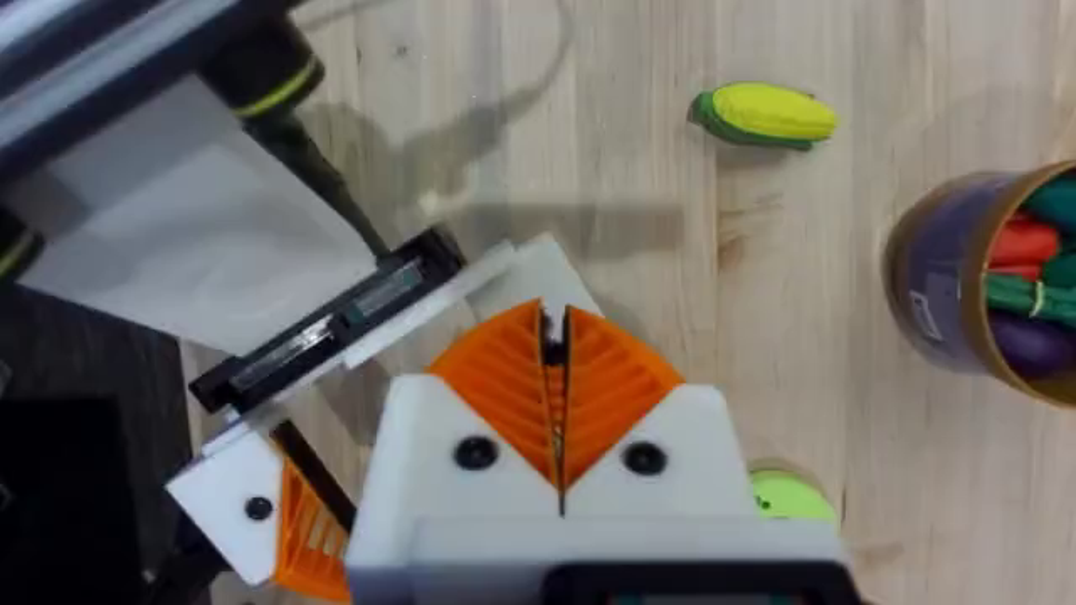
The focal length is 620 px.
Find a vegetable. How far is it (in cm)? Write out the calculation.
Pixel: (765, 115)
Edge pixels: (760, 144), (766, 82)
Size in pixels = √((766 - 760)² + (144 - 82)²) = 62 px
Real size ≈ 3.7 cm
Distance = focal length × real size / size in pixels = 620 × 3.7 / 62 = 37.0 cm
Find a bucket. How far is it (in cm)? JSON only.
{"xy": [942, 288], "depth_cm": 35.6}
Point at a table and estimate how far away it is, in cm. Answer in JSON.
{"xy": [675, 219], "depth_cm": 41.1}
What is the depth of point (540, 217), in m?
0.406
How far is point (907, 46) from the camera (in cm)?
40.5
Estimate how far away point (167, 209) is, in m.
0.139
